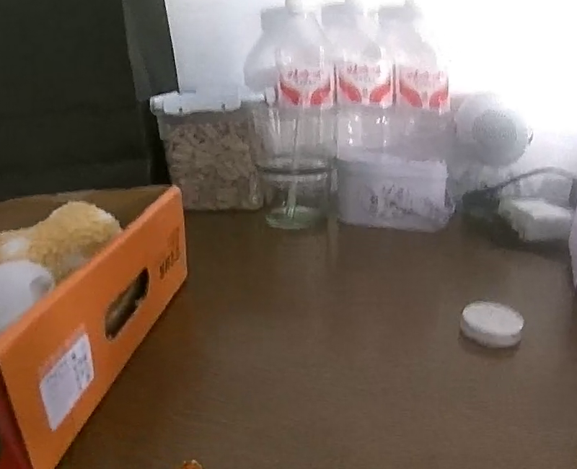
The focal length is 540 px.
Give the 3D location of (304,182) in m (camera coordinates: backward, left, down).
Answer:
(-0.507, -0.015, -0.049)

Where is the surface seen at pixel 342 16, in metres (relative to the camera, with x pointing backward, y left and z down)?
(-0.562, -0.068, -0.244)

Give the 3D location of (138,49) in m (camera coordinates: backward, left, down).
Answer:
(-0.531, 0.146, -0.202)

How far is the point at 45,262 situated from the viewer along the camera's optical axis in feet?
1.052

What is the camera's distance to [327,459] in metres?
0.217

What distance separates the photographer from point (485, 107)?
53.4 centimetres

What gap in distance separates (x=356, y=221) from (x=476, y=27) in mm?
281

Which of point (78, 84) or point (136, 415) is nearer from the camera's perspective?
point (136, 415)

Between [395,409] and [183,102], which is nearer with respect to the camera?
[395,409]

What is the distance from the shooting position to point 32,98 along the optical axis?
0.549 m

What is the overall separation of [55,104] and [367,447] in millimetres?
496

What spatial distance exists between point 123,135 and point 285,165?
0.562 feet

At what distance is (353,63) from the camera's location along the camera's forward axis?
1.836 feet

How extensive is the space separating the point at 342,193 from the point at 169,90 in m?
0.247

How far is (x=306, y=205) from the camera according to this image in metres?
0.513

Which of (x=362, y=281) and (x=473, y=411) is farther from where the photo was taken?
(x=362, y=281)

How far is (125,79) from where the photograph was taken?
52.1 cm

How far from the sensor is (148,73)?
0.552 m

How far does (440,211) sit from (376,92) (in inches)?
5.81

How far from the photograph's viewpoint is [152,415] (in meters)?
0.246

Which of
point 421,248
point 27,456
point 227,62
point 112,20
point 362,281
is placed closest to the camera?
point 27,456

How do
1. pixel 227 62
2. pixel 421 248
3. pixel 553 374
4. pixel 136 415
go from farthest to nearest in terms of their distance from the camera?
1. pixel 227 62
2. pixel 421 248
3. pixel 553 374
4. pixel 136 415

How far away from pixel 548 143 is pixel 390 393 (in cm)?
45.8
